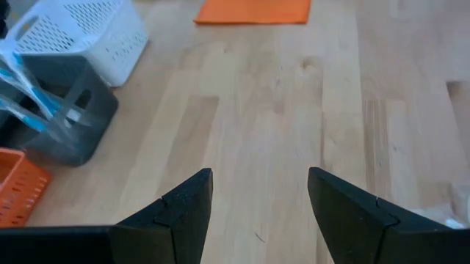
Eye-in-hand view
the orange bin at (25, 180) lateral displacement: 274 mm to the left.
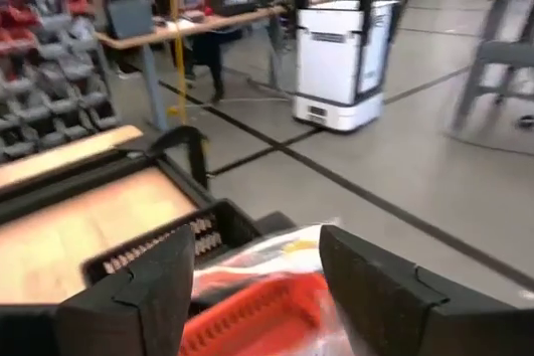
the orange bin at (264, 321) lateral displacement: 21 mm to the right.
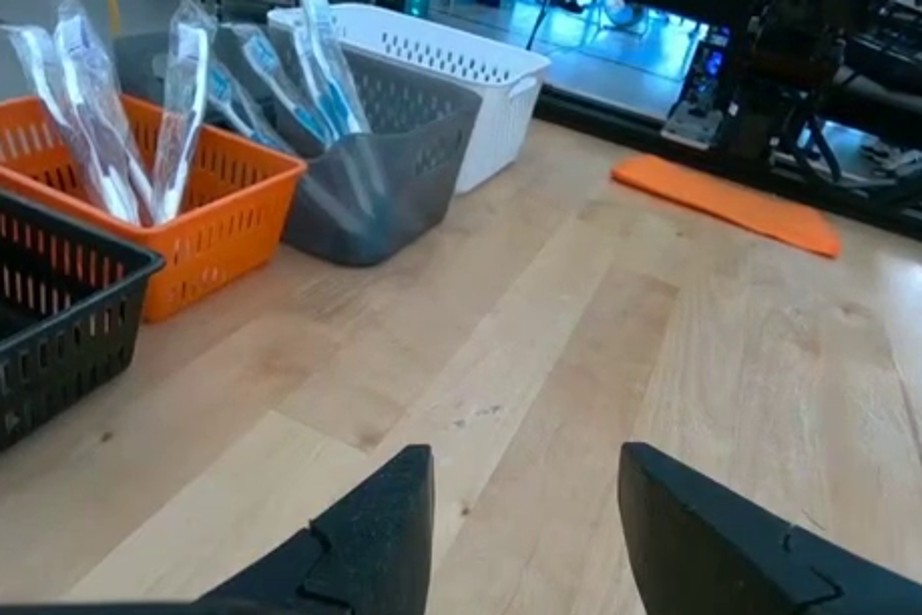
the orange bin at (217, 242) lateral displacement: 127 mm to the left.
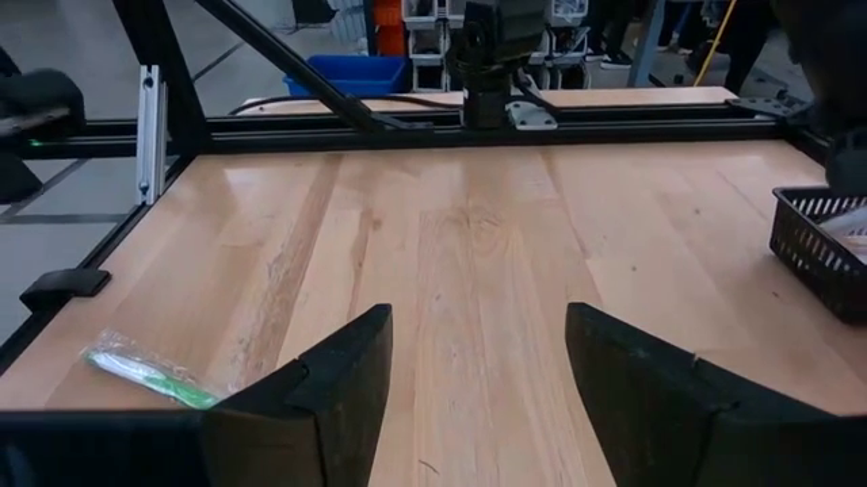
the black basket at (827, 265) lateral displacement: 269 mm to the right.
